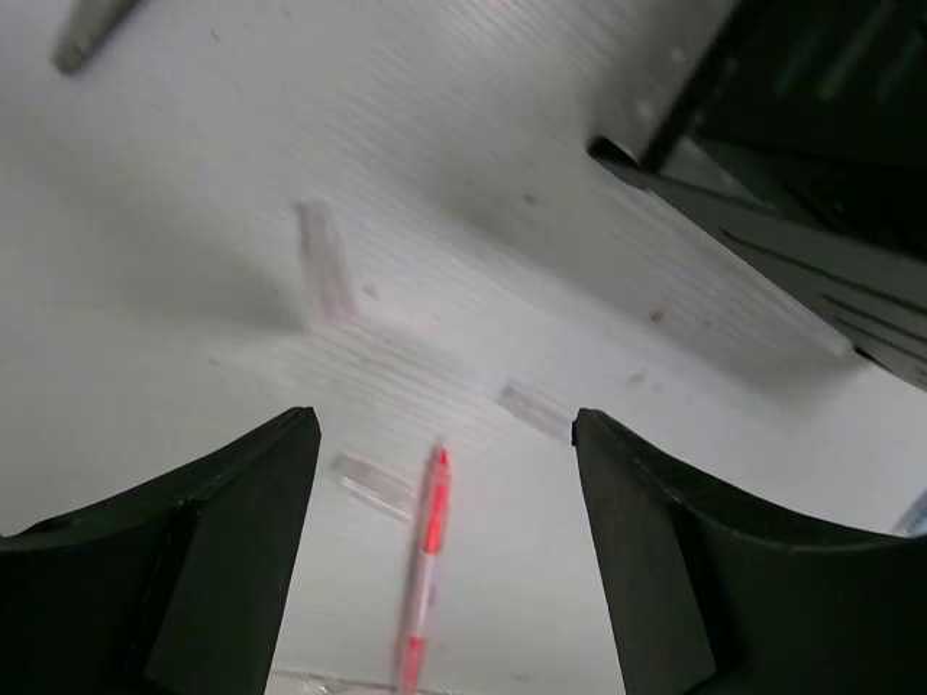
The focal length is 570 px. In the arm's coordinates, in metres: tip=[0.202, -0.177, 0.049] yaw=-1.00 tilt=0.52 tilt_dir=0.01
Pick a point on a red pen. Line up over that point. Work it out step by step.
Red pen: at (432, 513)
Going straight down, the gripper lands at: (411, 351)
Error right in the picture ≈ 0.005 m
Error up in the picture ≈ -0.070 m
Picture right, in the arm's axes = (cos(yaw), sin(yaw)) = (cos(-1.00), sin(-1.00)) = (0.540, -0.841)
Picture up, in the arm's axes = (-sin(yaw), cos(yaw)) = (0.841, 0.540)
Move = error right × picture right + error up × picture up = 0.005 × (0.540, -0.841) + (-0.070) × (0.841, 0.540) = (-0.056, -0.042) m
Target = tip + move = (0.202, -0.177) + (-0.056, -0.042) = (0.146, -0.219) m
Distance to move = √((-0.056)² + (-0.042)²) = 0.070 m
Lined up before the move (within 0.02 m)? 0.070 ≥ 0.02, so no
